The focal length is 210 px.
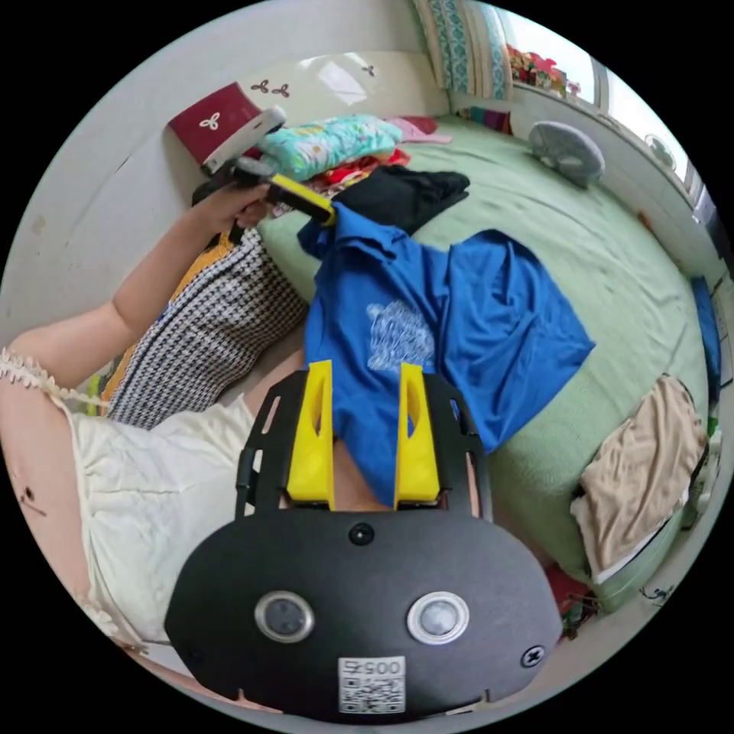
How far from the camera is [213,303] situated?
0.618 metres

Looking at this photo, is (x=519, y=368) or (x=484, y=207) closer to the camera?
(x=519, y=368)

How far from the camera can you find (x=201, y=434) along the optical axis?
340mm

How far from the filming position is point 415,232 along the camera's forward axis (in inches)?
17.44

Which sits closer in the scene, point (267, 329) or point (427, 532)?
point (427, 532)

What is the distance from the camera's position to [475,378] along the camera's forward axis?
0.322 m

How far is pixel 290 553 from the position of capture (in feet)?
0.128

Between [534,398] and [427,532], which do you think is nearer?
[427,532]

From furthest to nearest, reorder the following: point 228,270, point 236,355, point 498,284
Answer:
1. point 236,355
2. point 228,270
3. point 498,284

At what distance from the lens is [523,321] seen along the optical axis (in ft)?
1.073

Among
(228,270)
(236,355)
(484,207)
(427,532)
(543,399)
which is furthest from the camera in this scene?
(236,355)

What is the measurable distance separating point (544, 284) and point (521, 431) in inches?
12.19

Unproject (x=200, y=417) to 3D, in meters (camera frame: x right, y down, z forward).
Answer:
(-0.369, 0.103, 0.375)

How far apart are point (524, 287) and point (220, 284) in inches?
34.57

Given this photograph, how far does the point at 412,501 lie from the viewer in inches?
2.36

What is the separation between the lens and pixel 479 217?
430 millimetres

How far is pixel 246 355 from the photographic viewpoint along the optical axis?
86.4 cm

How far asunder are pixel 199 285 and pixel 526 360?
0.919m

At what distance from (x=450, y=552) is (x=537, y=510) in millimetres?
420

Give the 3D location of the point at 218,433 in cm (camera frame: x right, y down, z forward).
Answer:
(-29.6, 12.4, 34.5)

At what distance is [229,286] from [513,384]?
2.822 feet

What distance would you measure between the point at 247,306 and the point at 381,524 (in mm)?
857

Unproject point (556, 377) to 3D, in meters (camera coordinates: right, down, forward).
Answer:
(0.334, 0.013, 0.295)
